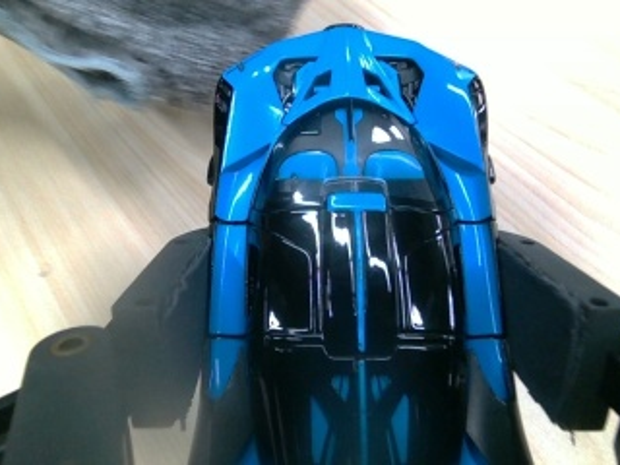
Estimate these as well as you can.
- The point at x=520, y=55 and the point at x=165, y=264: which of them is farther from the lens?
- The point at x=520, y=55.
- Of the point at x=334, y=109 and the point at x=115, y=24, which lies nearer to the camera?
- The point at x=334, y=109.
- how far away is the point at x=229, y=258 from the camera in this shot
(in centimetres)
- 8.1 centimeters.
- What distance separates the point at x=593, y=177 from the camera (centimetres)?
- 18.7 centimeters.
- Say the depth of the point at x=588, y=119. (in centimetres)
- 20.3 centimeters.
